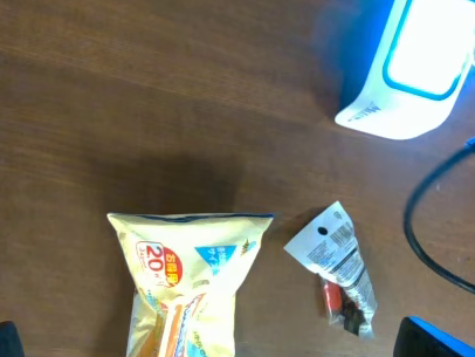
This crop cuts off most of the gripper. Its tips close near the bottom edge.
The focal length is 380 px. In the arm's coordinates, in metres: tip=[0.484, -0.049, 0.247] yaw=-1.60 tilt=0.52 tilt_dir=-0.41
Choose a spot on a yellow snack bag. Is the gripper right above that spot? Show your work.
Yellow snack bag: at (191, 252)
Spot straight below the gripper: (157, 259)
Error right in the picture ≈ 0.025 m
Error up in the picture ≈ 0.005 m
Picture right, in the arm's axes = (cos(yaw), sin(yaw)) = (cos(-1.60), sin(-1.60)) = (-0.029, -1.000)
Picture up, in the arm's axes = (-sin(yaw), cos(yaw)) = (1.000, -0.029)
Move = error right · picture right + error up · picture up = 0.025 · (-0.029, -1.000) + 0.005 · (1.000, -0.029) = (0.004, -0.025) m
New position = tip + move = (0.484, -0.049) + (0.004, -0.025) = (0.488, -0.074) m
Distance to move = √(0.004² + (-0.025)²) = 0.025 m
Lined up (within 0.02 m)? 0.025 ≥ 0.02, so no
